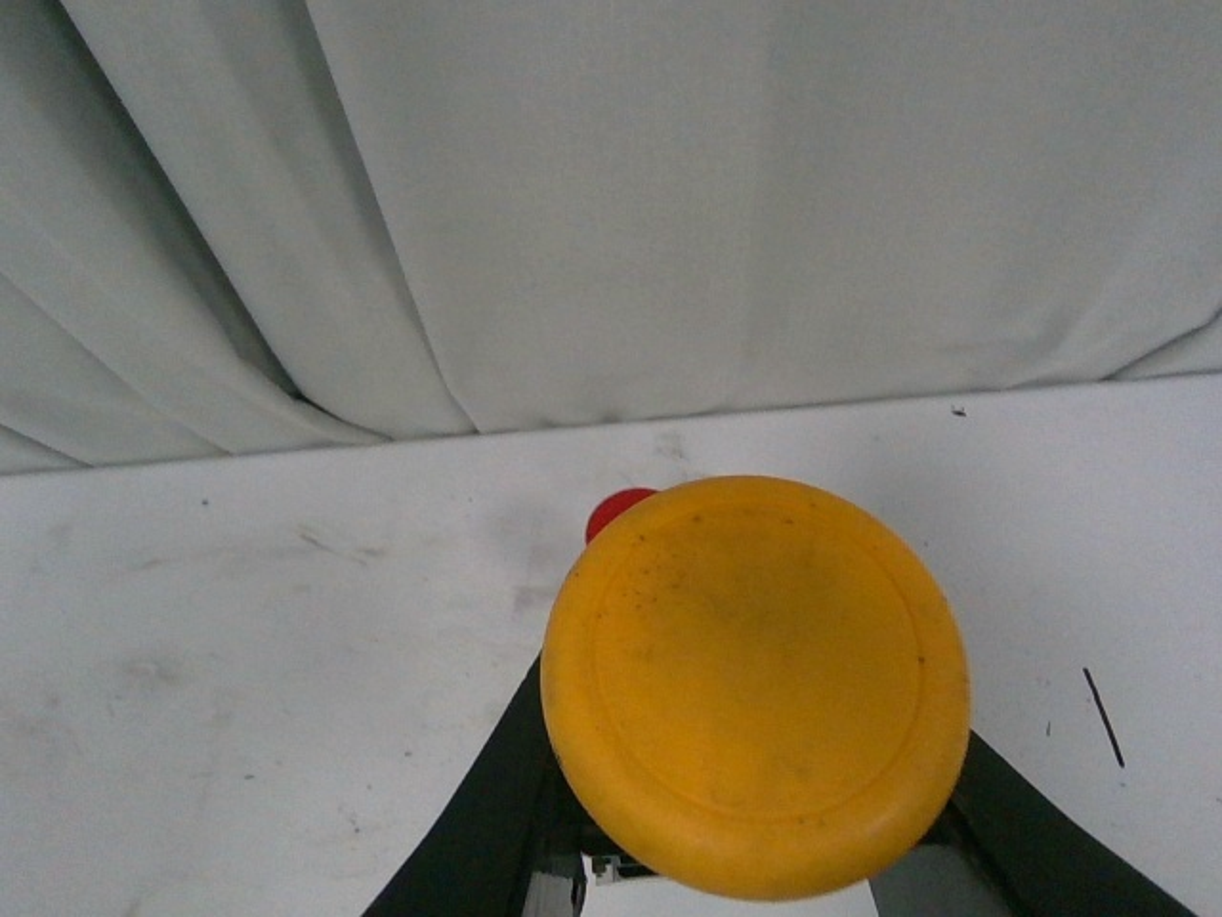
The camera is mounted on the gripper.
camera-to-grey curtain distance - 26.4 cm
